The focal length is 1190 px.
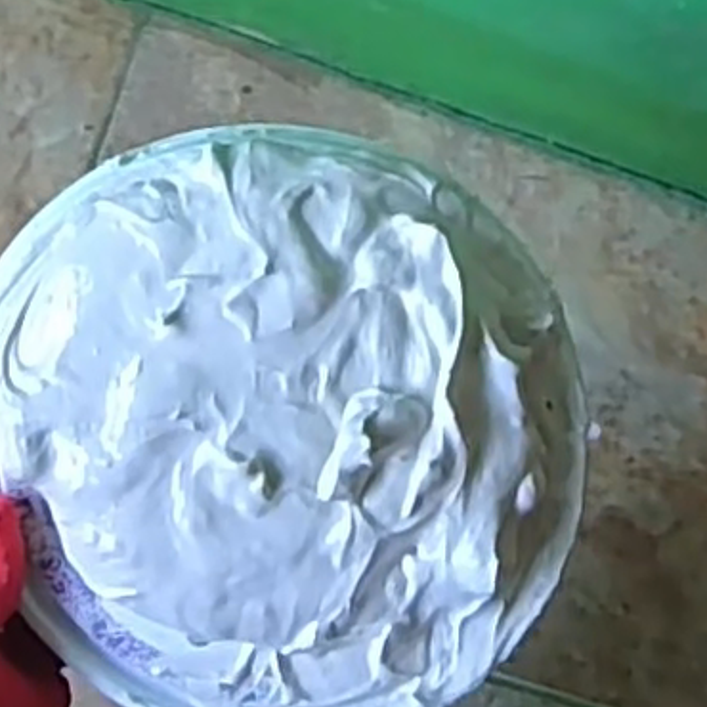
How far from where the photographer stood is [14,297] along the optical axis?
315mm

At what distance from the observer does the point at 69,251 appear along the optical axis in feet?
1.022

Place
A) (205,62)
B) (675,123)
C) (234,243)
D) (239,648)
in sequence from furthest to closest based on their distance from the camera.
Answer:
(205,62) > (675,123) > (239,648) > (234,243)

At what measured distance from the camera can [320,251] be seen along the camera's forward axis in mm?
302

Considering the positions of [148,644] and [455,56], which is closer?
[148,644]

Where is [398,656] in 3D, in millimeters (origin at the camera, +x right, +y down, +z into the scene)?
(13, 86, 338)

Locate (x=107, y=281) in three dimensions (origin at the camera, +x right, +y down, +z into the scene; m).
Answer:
(-0.064, -0.018, 0.306)

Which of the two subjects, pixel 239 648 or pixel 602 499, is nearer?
pixel 239 648

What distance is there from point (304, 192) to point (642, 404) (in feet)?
1.016

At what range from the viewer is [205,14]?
0.545 metres

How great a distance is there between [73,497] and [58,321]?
0.048 metres

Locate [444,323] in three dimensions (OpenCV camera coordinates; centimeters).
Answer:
(2.3, -0.7, 30.3)

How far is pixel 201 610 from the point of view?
32.4cm

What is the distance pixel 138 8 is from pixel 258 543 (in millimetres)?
319

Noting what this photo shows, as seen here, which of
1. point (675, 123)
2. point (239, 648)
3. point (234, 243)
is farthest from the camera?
point (675, 123)

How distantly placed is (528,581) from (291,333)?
100mm

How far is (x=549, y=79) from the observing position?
0.494 m

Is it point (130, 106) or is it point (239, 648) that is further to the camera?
point (130, 106)

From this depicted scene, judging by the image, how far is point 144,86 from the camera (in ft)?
1.774

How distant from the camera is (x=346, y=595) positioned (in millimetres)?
322

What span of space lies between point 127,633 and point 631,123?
307 millimetres

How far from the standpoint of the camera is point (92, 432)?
309mm

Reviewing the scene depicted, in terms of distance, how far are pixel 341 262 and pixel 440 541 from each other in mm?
79
